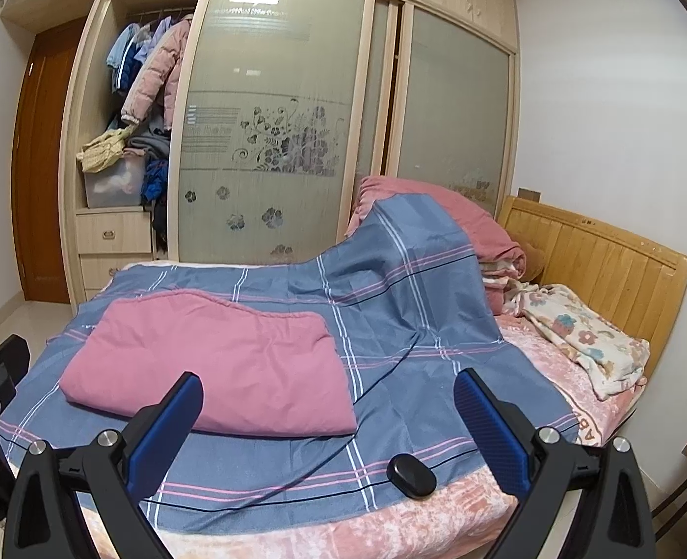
The camera sees the surface at column 118, row 373 at a depth of 0.413 m.
The depth of the bed at column 335, row 546 is 0.282 m.
Of the surface at column 394, row 324 and the surface at column 577, row 215, the one with the larger depth is the surface at column 577, row 215.
The surface at column 289, row 48 is at a depth of 1.060 m.
The picture puts the surface at column 531, row 74 at a depth of 1.309 m.
The 3D distance between the bed at column 335, row 546 and the surface at column 481, row 66 comes to 2.130 m.
